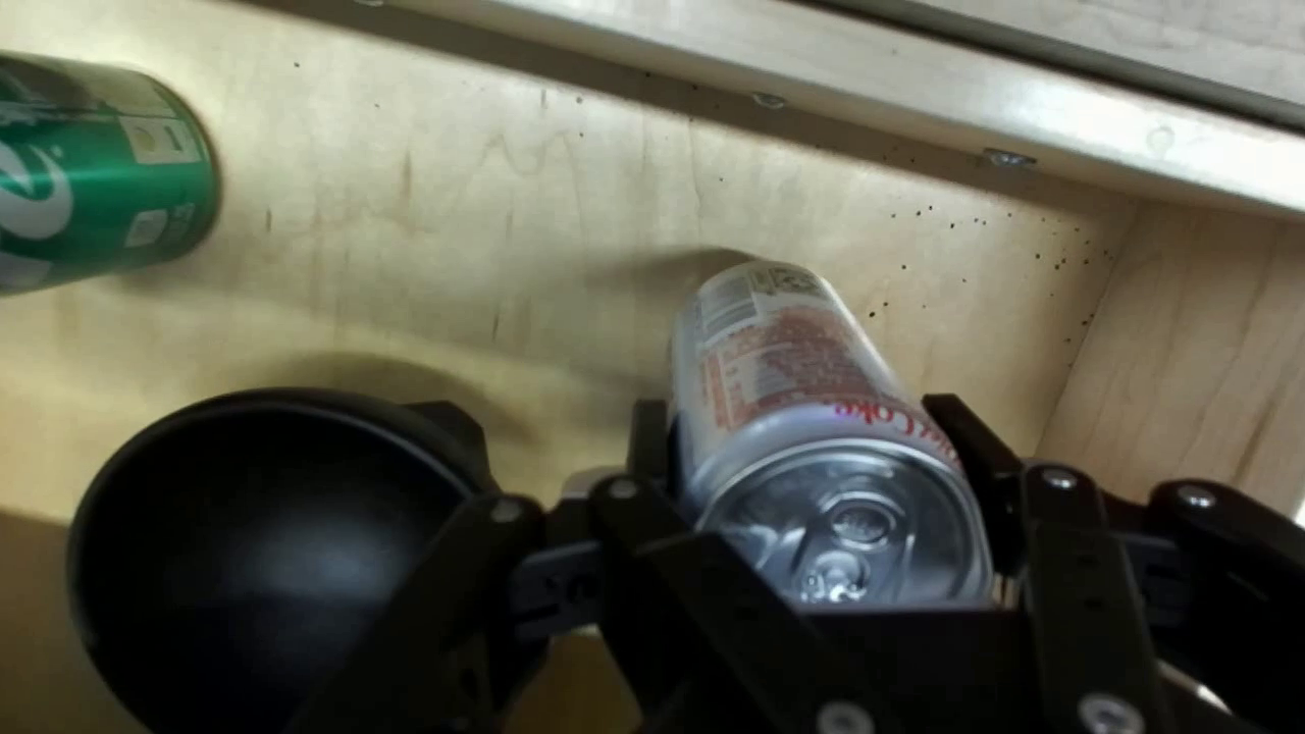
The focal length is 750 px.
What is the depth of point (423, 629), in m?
0.09
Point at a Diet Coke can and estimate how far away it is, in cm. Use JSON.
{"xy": [804, 357], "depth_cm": 14.9}
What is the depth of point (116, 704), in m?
0.21
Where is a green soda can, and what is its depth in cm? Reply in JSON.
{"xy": [107, 178], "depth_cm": 17.5}
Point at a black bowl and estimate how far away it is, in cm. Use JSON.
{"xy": [233, 509], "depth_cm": 21.4}
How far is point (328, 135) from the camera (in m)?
0.22
